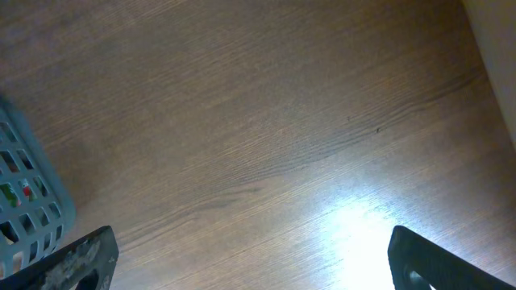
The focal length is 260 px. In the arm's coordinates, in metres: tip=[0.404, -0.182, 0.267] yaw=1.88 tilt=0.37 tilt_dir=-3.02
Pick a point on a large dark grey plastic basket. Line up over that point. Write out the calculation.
Large dark grey plastic basket: pixel (38, 218)
Spot straight below the gripper: (242, 157)
Gap right in the image: about -0.223 m
Gap up in the image: about -0.059 m
Image right, in the arm's axes = (cos(yaw), sin(yaw)) = (cos(1.88), sin(1.88)) = (-0.304, 0.953)
Image up, in the arm's axes = (-sin(yaw), cos(yaw)) = (-0.953, -0.304)
Move = gap right * image right + gap up * image up = -0.223 * (-0.304, 0.953) + (-0.059) * (-0.953, -0.304) = (0.124, -0.195) m
Goal = tip + move = (0.404, -0.182) + (0.124, -0.195) = (0.528, -0.377) m
Length of the move = sqrt(0.124^2 + (-0.195)^2) = 0.231 m
Lined up to begin with (within 0.02 m)? 0.231 >= 0.02, so no
